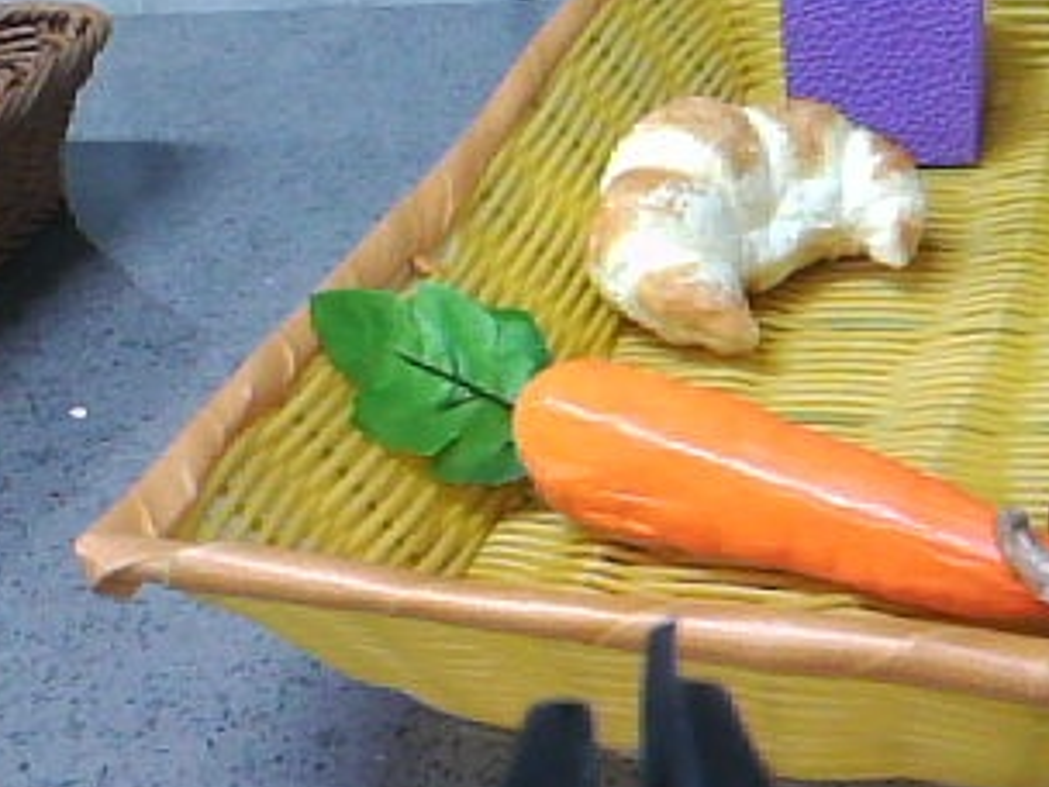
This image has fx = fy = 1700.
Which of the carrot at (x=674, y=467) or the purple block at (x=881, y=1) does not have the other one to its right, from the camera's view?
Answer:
the purple block
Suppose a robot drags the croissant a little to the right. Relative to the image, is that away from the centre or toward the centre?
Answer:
away from the centre
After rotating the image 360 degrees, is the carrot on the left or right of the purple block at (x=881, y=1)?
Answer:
left
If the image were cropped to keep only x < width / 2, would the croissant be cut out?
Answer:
yes
